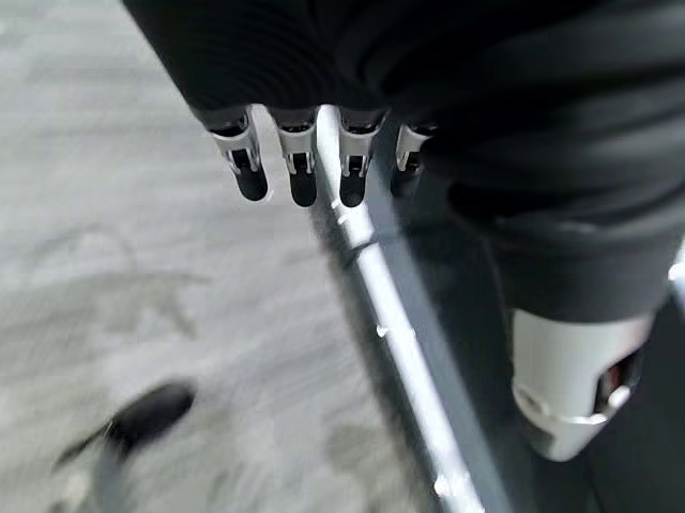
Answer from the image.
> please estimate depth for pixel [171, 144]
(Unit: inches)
25.0 in
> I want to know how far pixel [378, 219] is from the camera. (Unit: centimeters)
59.4 cm
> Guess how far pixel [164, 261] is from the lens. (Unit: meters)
0.574 m
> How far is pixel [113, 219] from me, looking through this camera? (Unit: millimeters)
561 mm
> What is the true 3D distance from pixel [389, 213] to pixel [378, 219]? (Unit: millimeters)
29 mm
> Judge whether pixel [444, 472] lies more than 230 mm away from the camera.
yes
